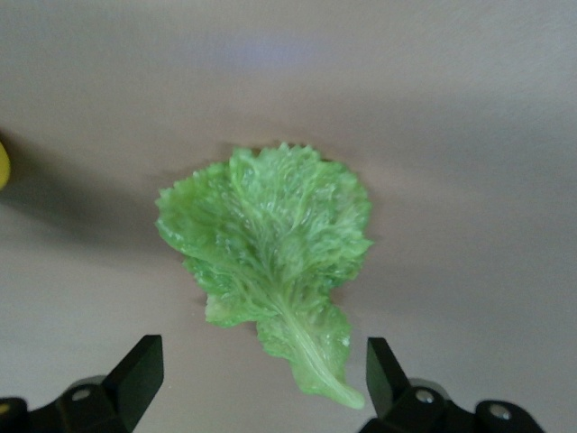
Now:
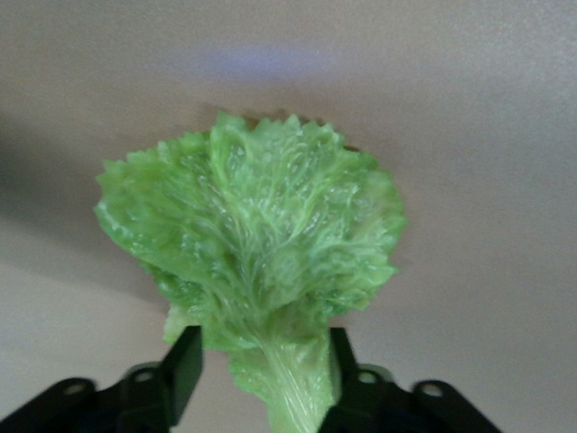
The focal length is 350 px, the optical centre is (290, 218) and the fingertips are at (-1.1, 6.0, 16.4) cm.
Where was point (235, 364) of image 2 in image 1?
[263, 333]
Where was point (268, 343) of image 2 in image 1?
[286, 310]
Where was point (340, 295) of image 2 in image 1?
[335, 269]
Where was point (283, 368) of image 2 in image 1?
[299, 327]
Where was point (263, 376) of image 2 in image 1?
[285, 339]
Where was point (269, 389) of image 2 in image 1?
[291, 349]
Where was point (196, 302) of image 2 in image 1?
[227, 290]
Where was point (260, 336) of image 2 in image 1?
[279, 305]
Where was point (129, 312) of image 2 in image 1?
[175, 307]
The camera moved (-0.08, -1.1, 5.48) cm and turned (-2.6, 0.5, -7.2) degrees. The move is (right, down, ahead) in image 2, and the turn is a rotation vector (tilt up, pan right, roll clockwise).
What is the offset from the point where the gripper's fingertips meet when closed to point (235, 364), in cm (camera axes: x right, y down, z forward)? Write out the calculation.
Same point in image 1: (263, 333)
Lens distortion: small
Corrected for the turn = (263, 333) rotated by (2.6, -0.5, 7.2) degrees = (247, 311)
Disparity in y = 311 − 364 = -53 px
Pixels from centre = 311 − 218 = 93 px
Depth = (focal length × move down − pixels from centre × move ahead) ÷ disparity = (350 × (-1.1) − 93 × 5.48) ÷ (-53) = (-385 − 509.64) ÷ (-53) = -894.64 ÷ (-53) = 16.9 cm
Right of the camera = (x − centre x) × depth ÷ focal length = (235 − 290) × 16.9 ÷ 350 = -2.7 cm
Down from the camera = (y − centre y) × depth ÷ focal length = (364 − 218) × 16.9 ÷ 350 = 7.0 cm
Offset = (right, down, depth) − fingertips = (-2.7, 7.0, 16.9) − (-1.1, 6.0, 16.4) = (-1.6, 1.0, 0.5) cm
Between the fingers? maybe
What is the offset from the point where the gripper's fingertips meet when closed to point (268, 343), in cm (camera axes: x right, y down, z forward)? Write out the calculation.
Same point in image 1: (286, 310)
Lens distortion: small
Corrected for the turn = (286, 310) rotated by (2.6, -0.5, 7.2) degrees = (273, 292)
Disparity in y = 292 − 343 = -51 px
Pixels from centre = 292 − 218 = 74 px
Depth = (focal length × move down − pixels from centre × move ahead) ÷ disparity = (350 × (-1.1) − 74 × 5.48) ÷ (-51) = (-385 − 405.52) ÷ (-51) = -790.52 ÷ (-51) = 15.5 cm
Right of the camera = (x − centre x) × depth ÷ focal length = (268 − 290) × 15.5 ÷ 350 = -1.0 cm
Down from the camera = (y − centre y) × depth ÷ focal length = (343 − 218) × 15.5 ÷ 350 = 5.5 cm
Offset = (right, down, depth) − fingertips = (-1.0, 5.5, 15.5) − (-1.1, 6.0, 16.4) = (0.1, -0.5, -0.9) cm
Between the fingers? yes
